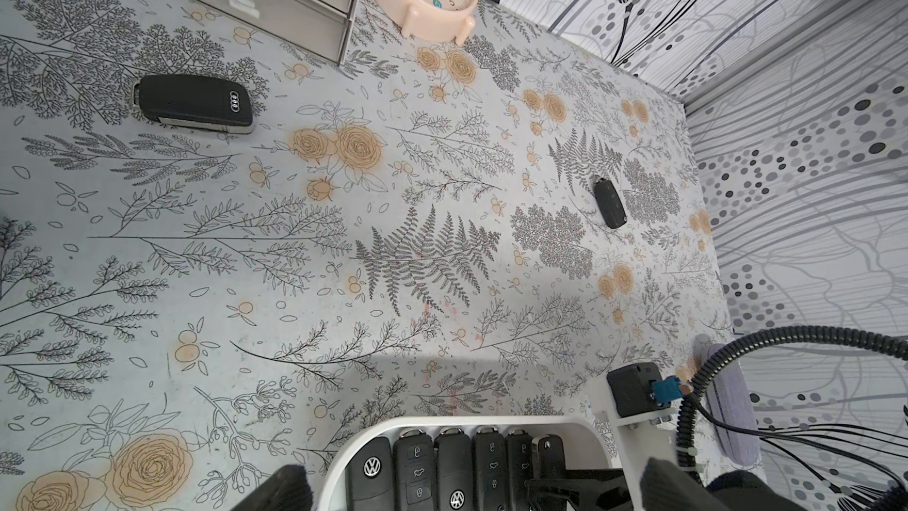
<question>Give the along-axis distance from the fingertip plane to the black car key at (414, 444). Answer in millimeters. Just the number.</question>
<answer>129</answer>
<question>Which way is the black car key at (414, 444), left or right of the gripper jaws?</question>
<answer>left</answer>
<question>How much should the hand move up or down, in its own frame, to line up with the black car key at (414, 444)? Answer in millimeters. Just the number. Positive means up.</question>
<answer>-145</answer>
